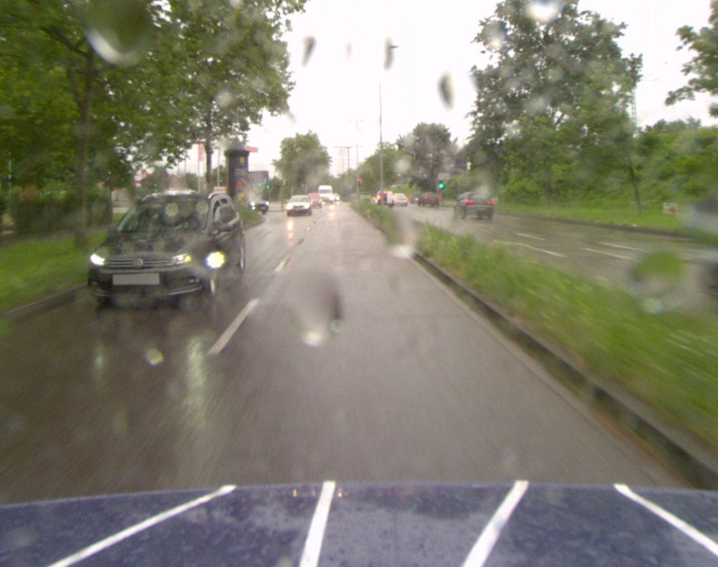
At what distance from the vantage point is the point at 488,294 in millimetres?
8035

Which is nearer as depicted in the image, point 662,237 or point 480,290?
point 480,290

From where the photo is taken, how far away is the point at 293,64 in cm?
1533

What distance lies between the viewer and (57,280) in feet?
31.7

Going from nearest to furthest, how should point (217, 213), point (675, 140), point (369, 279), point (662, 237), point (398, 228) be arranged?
point (217, 213)
point (369, 279)
point (398, 228)
point (662, 237)
point (675, 140)

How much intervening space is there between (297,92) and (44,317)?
22546mm

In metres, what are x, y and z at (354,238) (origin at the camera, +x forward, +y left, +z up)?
(20.53, 0.24, 1.67)

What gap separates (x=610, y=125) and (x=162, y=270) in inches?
1222

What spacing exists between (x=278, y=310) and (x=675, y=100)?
34544 millimetres

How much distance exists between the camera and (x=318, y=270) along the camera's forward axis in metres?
12.5

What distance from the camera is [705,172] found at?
37.9 meters

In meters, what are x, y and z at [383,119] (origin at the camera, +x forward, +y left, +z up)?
(33.03, -1.36, 9.79)

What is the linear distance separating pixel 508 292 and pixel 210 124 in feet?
76.7

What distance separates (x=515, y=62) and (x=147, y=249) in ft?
158

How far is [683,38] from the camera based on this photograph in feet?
113

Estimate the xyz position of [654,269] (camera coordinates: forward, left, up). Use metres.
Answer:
(12.64, -6.28, 0.37)

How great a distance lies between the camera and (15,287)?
8845 mm

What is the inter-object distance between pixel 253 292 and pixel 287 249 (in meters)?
7.31

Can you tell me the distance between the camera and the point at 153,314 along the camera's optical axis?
27.2ft

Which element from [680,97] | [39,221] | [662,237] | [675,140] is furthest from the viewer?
[675,140]

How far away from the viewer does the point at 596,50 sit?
50.5m

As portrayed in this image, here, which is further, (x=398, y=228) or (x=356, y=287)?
(x=398, y=228)

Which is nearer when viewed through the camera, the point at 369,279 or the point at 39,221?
the point at 369,279
